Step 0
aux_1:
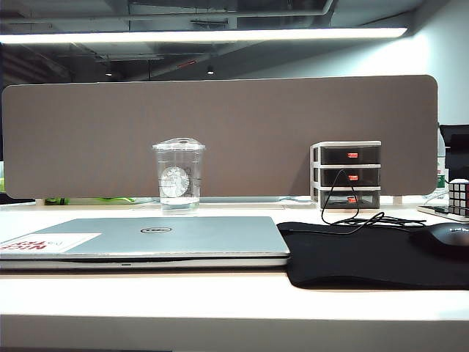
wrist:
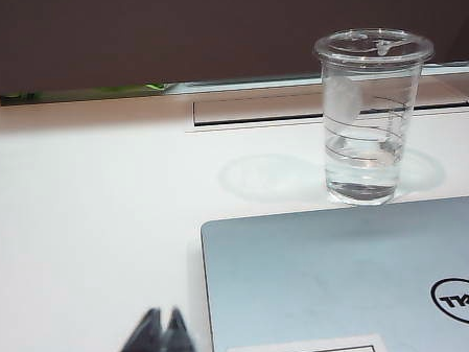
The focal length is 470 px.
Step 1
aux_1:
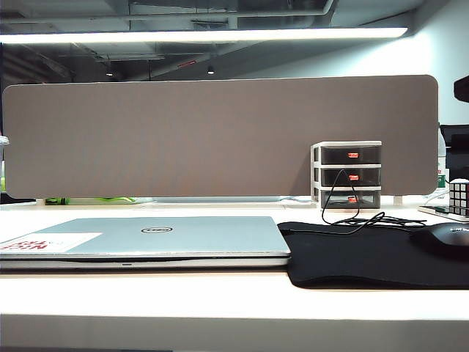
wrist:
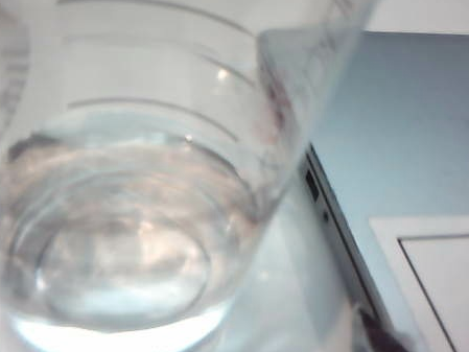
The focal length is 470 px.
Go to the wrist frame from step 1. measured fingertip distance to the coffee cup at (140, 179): 8.7 centimetres
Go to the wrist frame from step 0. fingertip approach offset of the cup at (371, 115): 29.0 centimetres
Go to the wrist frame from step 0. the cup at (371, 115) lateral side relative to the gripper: right
